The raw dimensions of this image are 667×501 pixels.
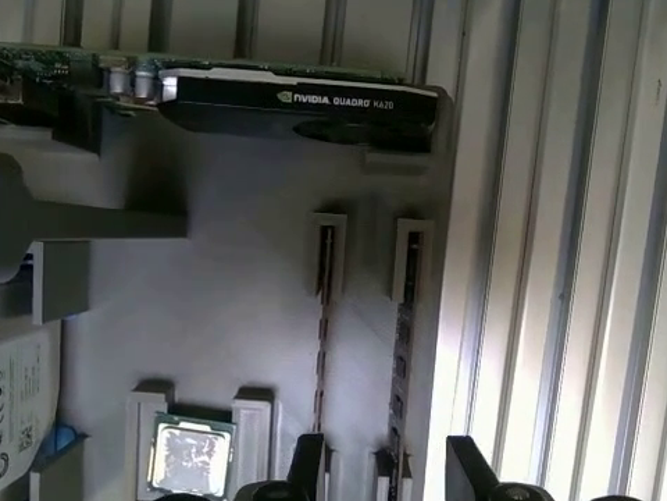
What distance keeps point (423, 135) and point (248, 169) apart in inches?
3.38

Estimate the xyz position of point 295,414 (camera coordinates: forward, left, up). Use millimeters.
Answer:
(251, 18, -76)

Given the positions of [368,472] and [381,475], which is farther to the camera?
[368,472]

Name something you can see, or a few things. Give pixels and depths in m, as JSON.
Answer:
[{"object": "processor", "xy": [192, 455], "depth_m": 0.241}, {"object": "grey holder tray", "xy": [238, 262], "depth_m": 0.249}, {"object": "upright graphics card", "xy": [292, 92], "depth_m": 0.173}, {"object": "ram", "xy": [399, 361], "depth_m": 0.243}]

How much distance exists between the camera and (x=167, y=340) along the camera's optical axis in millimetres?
251

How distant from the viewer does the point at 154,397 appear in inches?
9.53

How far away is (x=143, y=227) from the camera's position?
0.203m

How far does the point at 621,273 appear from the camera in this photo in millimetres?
250

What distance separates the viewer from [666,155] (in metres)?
0.248

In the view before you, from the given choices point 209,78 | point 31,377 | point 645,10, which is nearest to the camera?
point 209,78

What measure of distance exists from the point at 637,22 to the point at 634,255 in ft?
0.342

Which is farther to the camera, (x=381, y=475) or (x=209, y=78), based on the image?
(x=381, y=475)

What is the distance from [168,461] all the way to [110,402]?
0.129 ft

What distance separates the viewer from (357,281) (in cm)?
24.8

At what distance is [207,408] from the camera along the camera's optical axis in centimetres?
25.2

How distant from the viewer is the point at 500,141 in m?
0.249

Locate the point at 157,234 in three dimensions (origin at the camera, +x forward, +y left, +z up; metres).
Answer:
(0.218, 0.069, 0.006)

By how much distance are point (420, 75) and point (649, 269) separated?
0.139 meters
